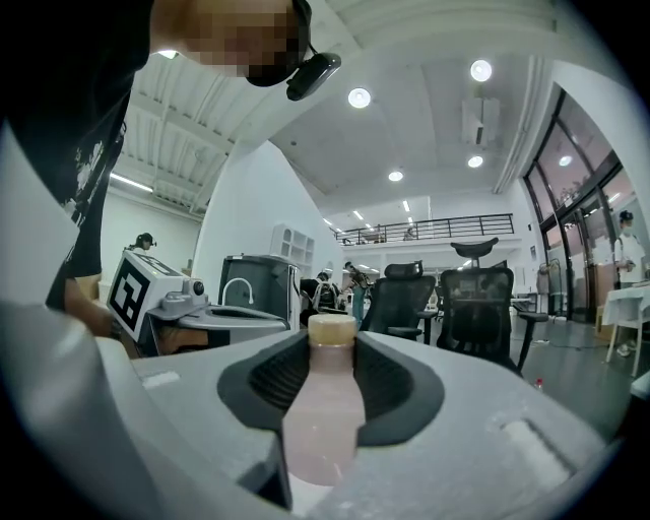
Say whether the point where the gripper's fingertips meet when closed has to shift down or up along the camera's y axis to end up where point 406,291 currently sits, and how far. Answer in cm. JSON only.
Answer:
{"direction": "down", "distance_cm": 22.0}

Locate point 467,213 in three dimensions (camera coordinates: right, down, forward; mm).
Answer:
(5172, -1572, 4468)

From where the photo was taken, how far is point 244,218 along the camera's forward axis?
2210mm

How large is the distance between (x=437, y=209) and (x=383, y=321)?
20.842ft

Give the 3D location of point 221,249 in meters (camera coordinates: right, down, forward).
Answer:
(-1.012, -0.061, 1.274)

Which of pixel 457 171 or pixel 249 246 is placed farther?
pixel 457 171

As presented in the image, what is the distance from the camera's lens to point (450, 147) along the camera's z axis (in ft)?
11.872

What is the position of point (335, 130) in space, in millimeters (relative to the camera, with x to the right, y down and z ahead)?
(204, -4001, 4090)

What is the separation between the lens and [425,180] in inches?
205.20

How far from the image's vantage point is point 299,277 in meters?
1.658

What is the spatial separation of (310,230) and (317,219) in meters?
0.459

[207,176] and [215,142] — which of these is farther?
[207,176]

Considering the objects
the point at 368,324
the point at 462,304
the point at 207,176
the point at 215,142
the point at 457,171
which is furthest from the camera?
the point at 457,171

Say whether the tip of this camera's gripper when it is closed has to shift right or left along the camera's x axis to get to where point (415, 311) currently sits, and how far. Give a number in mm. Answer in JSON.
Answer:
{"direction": "right", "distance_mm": 585}

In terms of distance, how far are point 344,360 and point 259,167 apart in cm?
314.2

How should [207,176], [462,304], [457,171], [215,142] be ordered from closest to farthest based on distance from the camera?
1. [462,304]
2. [215,142]
3. [207,176]
4. [457,171]

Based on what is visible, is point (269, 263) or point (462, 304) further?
point (269, 263)

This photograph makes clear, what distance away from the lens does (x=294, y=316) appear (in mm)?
1452

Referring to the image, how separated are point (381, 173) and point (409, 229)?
255.2cm

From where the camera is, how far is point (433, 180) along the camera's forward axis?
5.043 m

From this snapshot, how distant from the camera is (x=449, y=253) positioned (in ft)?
14.897

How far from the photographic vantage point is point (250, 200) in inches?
90.18

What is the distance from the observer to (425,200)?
610.5cm

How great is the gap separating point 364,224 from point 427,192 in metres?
4.157

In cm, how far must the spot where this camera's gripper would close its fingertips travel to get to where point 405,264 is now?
132.2

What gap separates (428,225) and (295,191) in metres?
5.068

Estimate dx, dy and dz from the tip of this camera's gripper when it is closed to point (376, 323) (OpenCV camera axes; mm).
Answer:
(369, 469, 991)
